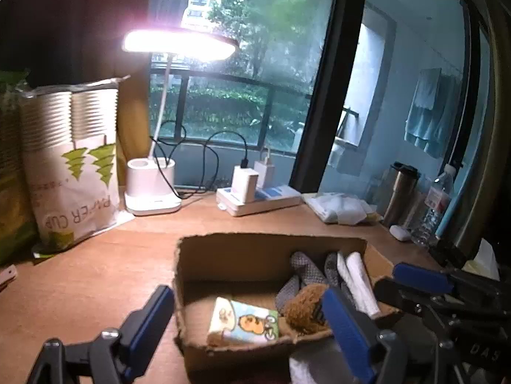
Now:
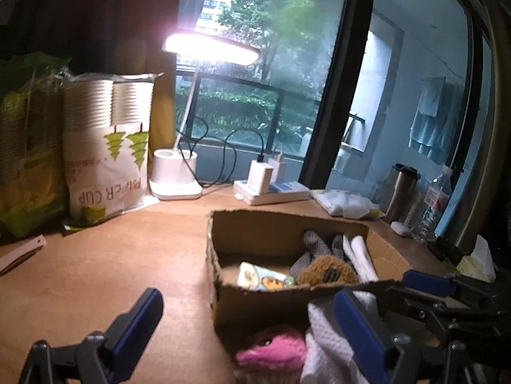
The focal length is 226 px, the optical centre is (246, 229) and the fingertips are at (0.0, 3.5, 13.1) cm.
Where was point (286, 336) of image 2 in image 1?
out of view
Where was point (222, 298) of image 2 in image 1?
[186, 355]
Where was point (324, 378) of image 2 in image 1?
out of view
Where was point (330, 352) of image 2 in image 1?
out of view
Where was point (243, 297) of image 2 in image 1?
[210, 357]
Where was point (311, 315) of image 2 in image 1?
[293, 372]
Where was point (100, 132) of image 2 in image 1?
[58, 151]
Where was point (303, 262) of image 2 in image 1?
[291, 288]
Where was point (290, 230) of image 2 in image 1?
[275, 252]
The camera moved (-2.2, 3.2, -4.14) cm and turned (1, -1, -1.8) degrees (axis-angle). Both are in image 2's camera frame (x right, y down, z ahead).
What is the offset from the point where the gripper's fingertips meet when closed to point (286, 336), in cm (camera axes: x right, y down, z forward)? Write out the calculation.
Same point in image 1: out of view, so can't triangulate
Estimated depth ≈ 16.4 cm
Right of the camera ≈ 3.2 cm
Down from the camera ≈ 8.5 cm
Offset = (right, down, depth) − fingertips = (3.2, 8.5, 16.4) − (0.0, 3.5, 13.1) = (3.2, 5.0, 3.3) cm
Would the fingertips close on that exact spot? no
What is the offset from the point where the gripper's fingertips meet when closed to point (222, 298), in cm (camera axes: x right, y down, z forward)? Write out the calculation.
Same point in image 1: (186, 355)
Lens distortion: too large to triangulate
Estimated depth ≈ 17.7 cm
Right of the camera ≈ -2.0 cm
Down from the camera ≈ 5.6 cm
Offset = (right, down, depth) − fingertips = (-2.0, 5.6, 17.7) − (0.0, 3.5, 13.1) = (-2.0, 2.1, 4.6) cm
Would the fingertips close on that exact spot? no
